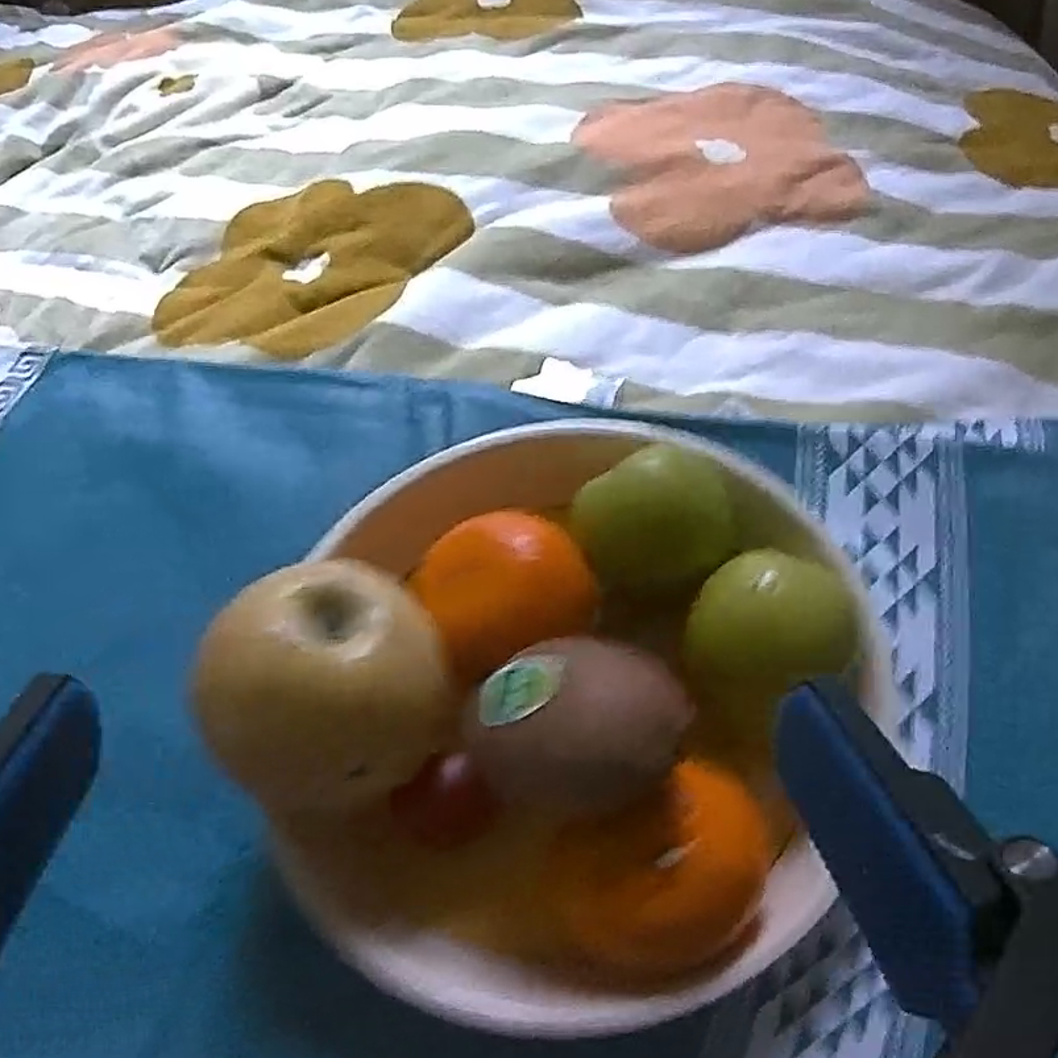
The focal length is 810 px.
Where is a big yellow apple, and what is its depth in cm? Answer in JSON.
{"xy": [323, 689], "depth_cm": 19.2}
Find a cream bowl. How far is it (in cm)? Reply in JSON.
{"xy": [560, 995], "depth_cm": 18.5}
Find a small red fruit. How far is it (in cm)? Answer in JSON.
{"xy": [442, 801], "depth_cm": 22.2}
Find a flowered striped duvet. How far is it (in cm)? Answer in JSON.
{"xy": [560, 175], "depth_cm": 72.3}
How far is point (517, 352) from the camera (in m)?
0.62
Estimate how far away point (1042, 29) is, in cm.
87.0
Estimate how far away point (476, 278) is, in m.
0.67
